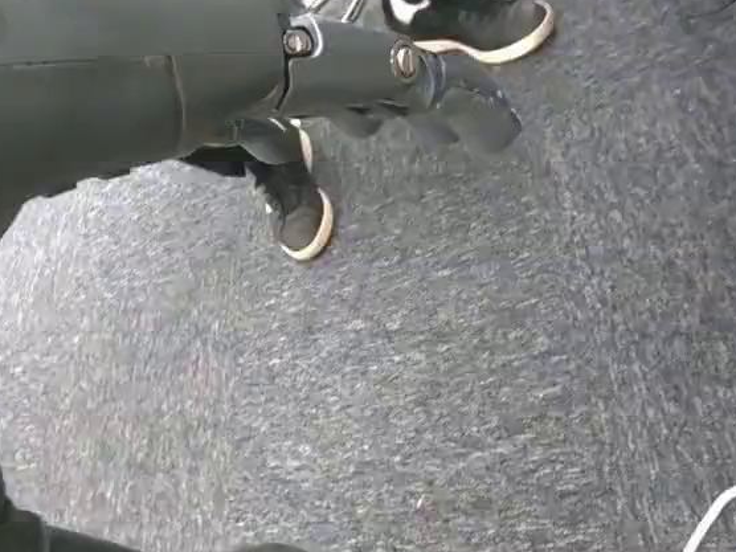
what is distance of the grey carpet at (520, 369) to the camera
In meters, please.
0.583

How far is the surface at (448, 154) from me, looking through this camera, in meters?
0.739

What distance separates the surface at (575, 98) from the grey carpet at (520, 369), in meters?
0.327

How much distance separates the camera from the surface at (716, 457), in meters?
0.468

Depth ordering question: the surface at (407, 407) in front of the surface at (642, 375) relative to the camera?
no

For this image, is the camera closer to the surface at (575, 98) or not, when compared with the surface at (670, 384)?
no

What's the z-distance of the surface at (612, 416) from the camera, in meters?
0.521

